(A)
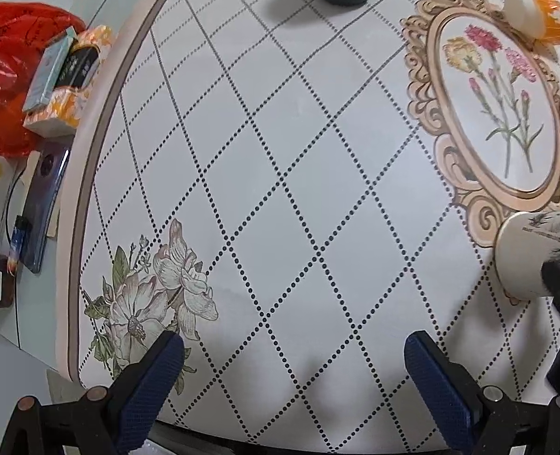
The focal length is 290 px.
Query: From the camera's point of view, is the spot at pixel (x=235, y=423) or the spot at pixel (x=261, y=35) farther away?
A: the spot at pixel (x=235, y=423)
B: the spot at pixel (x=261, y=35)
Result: B
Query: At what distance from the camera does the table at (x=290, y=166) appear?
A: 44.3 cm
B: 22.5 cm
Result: B
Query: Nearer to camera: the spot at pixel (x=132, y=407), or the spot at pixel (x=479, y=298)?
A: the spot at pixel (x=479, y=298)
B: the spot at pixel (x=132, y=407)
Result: B
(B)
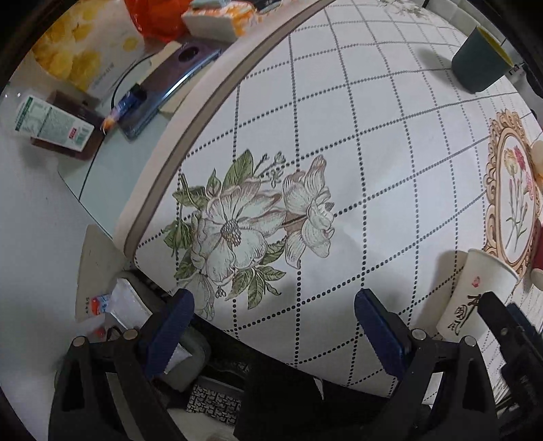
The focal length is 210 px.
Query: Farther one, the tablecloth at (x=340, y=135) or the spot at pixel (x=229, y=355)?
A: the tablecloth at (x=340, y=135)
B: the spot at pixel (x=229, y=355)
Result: B
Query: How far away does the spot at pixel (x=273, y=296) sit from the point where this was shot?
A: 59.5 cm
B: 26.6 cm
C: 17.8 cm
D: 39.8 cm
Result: C
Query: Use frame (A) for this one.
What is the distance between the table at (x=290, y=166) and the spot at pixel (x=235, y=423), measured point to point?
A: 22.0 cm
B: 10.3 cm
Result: A
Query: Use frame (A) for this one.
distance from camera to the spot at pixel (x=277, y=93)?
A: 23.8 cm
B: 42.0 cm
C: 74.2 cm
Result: A
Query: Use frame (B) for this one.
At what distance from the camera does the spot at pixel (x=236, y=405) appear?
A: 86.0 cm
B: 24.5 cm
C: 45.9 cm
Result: C
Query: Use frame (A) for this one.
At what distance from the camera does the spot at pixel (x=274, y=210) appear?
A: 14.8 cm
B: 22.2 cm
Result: B
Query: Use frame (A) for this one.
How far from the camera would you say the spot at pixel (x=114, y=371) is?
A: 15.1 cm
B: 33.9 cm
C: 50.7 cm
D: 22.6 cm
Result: D
